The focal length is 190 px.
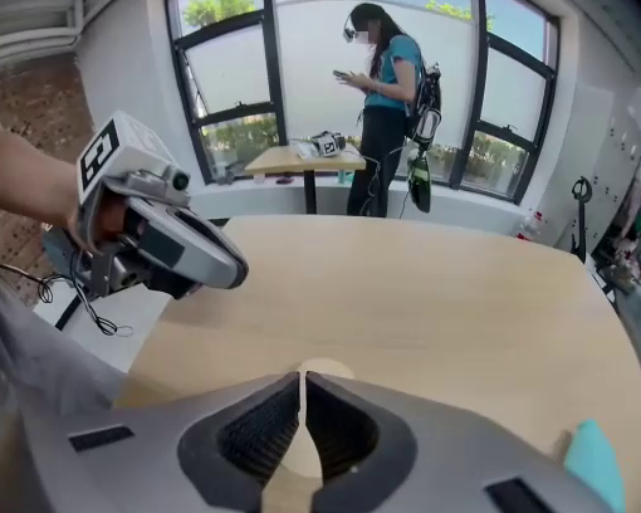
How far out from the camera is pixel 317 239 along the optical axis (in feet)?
1.055

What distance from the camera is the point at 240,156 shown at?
5.791ft

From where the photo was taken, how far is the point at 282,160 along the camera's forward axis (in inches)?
38.29

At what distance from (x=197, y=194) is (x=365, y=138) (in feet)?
5.473

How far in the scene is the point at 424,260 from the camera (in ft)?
0.927

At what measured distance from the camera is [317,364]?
0.161m

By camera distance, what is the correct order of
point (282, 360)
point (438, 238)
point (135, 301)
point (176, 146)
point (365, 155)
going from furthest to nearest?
point (176, 146), point (135, 301), point (365, 155), point (438, 238), point (282, 360)

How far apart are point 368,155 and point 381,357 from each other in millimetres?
1061

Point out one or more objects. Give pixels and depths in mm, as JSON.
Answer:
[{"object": "wooden table", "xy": [443, 308], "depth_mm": 215}]

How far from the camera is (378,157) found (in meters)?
0.972

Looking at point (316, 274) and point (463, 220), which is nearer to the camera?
point (316, 274)

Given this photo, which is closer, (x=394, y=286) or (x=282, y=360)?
(x=282, y=360)

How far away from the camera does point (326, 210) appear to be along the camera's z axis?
5.648 ft

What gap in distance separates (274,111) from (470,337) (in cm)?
194.8

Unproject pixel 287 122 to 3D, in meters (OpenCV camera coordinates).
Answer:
(-0.272, -1.209, 1.543)

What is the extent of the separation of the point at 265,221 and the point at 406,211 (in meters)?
1.645

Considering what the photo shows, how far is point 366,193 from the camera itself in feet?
3.599

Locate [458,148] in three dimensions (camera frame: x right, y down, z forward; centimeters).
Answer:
(128.9, -102.6, 151.4)
